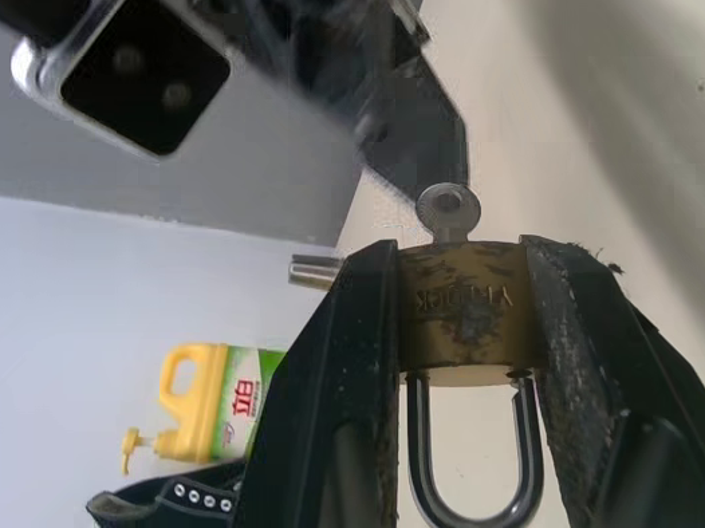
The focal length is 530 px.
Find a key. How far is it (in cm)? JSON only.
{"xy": [446, 212], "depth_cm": 10.6}
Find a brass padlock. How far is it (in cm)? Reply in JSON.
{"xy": [460, 320], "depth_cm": 8.4}
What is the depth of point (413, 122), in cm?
12.0
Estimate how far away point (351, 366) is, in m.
0.063
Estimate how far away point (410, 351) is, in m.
0.084
